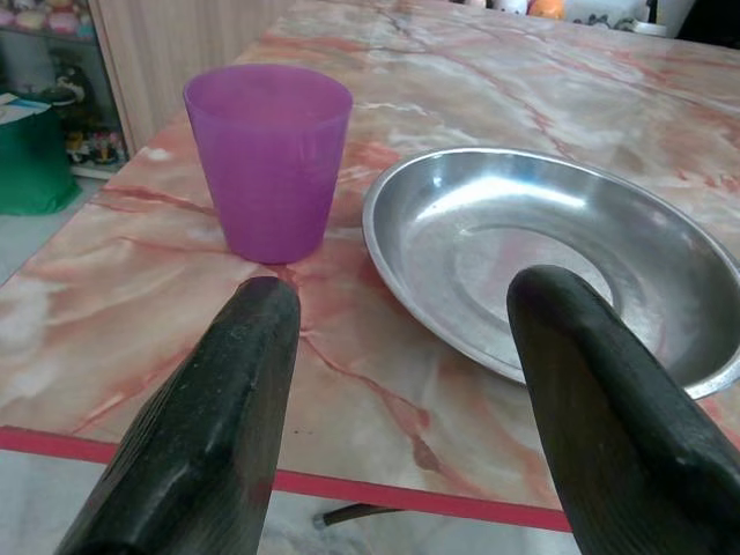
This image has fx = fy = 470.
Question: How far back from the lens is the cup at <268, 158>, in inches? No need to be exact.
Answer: 8 inches

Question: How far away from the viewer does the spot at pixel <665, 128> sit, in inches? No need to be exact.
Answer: 19 inches

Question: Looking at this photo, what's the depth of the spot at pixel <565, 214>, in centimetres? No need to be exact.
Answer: 29 centimetres

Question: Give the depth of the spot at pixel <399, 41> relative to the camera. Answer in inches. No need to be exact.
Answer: 24 inches

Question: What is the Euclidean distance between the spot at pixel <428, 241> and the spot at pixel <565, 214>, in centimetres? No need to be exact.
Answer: 10 centimetres

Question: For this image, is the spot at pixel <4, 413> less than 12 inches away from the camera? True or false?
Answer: True

